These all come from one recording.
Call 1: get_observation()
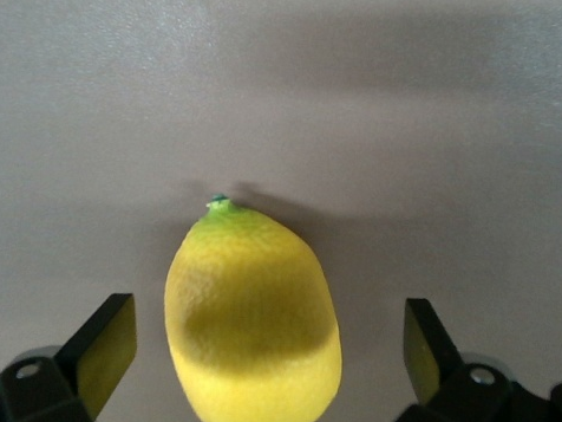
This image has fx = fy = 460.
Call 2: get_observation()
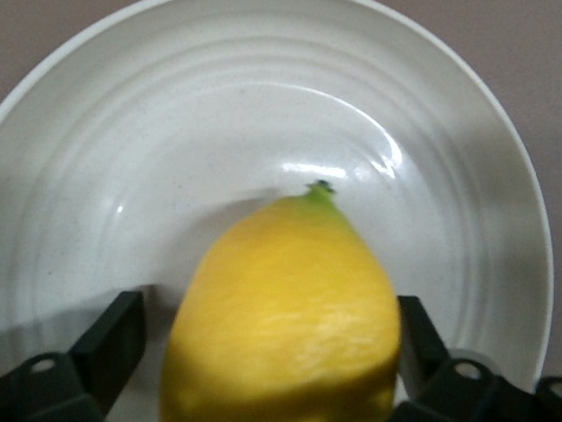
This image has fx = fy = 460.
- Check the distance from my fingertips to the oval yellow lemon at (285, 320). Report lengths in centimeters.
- approximately 5.6 centimeters
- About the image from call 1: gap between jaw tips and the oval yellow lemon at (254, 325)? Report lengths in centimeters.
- approximately 1.8 centimeters
